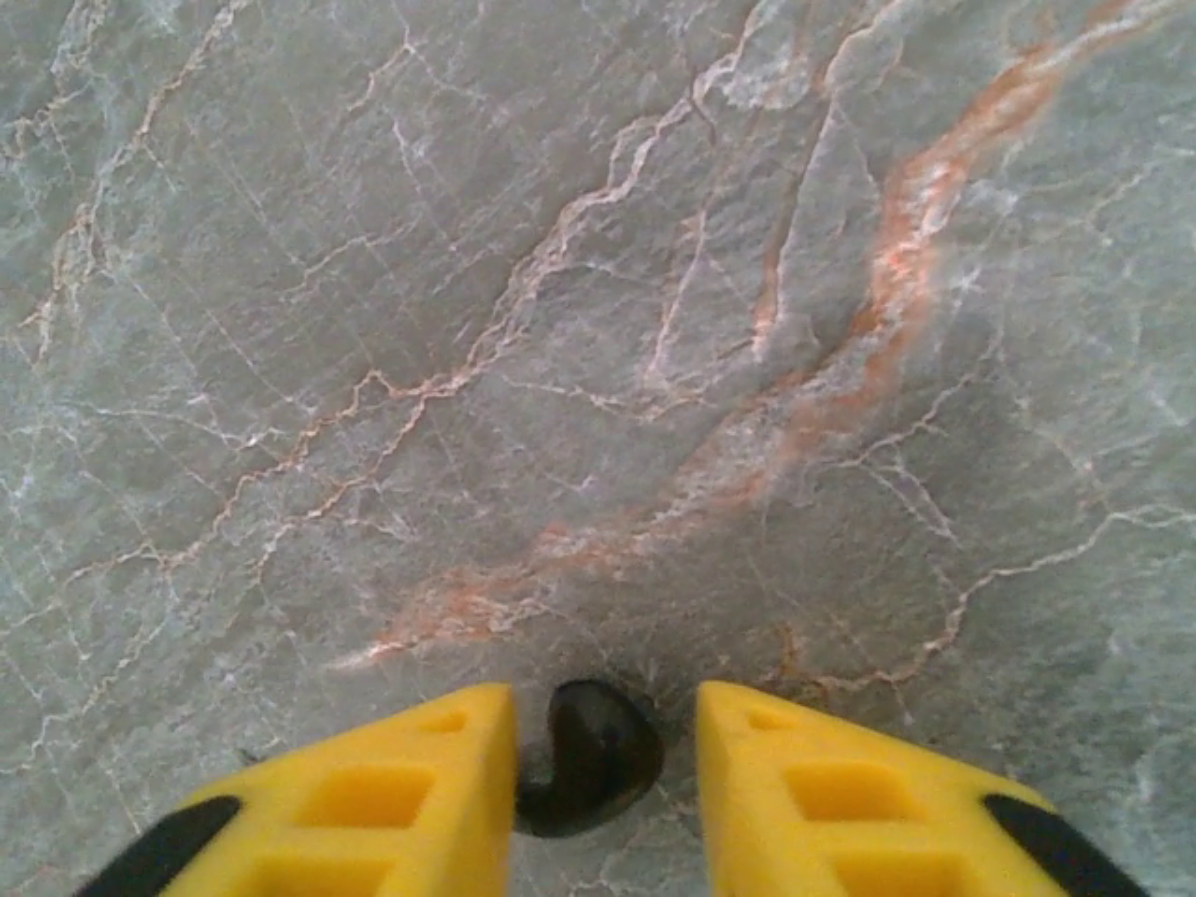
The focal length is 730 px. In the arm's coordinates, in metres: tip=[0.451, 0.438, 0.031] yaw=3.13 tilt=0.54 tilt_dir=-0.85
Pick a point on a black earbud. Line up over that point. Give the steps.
Black earbud: at (598, 757)
Going straight down, the gripper lands at: (608, 717)
Gap right in the image ≈ 0.000 m
Gap up in the image ≈ -0.003 m
Image right, in the arm's axes = (cos(yaw), sin(yaw)) = (cos(3.13), sin(3.13)) = (-1.000, 0.012)
Image up, in the arm's axes = (-sin(yaw), cos(yaw)) = (-0.012, -1.000)
Move = gap right * image right + gap up * image up = 0.000 * (-1.000, 0.012) + (-0.003) * (-0.012, -1.000) = (0.000, 0.003) m
Goal = tip + move = (0.451, 0.438) + (0.000, 0.003) = (0.451, 0.441) m
Distance to move = sqrt(0.000^2 + 0.003^2) = 0.003 m
Lined up before the move (within 0.02 m)? 0.003 < 0.02, so yes
